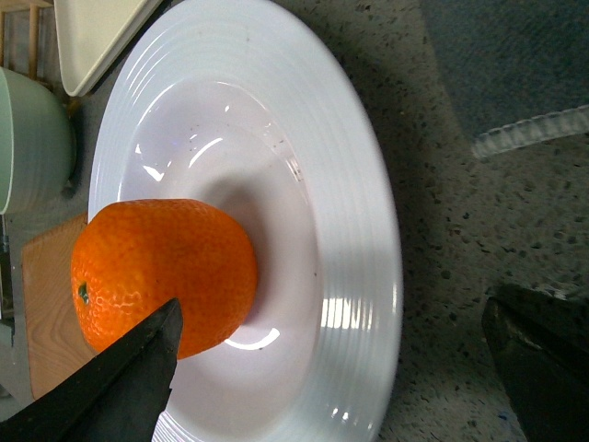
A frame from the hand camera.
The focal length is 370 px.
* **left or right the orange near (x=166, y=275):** left
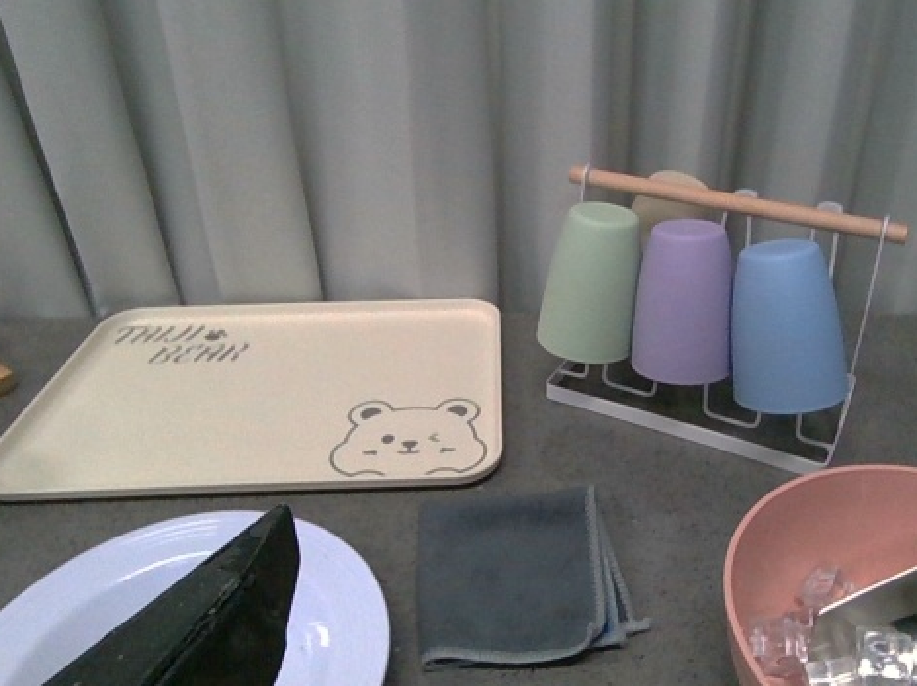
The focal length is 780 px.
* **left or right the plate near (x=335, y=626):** left
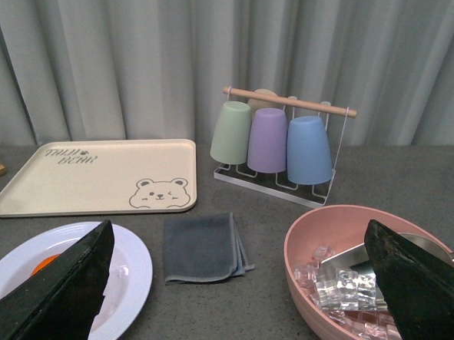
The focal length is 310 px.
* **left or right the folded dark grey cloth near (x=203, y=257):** left
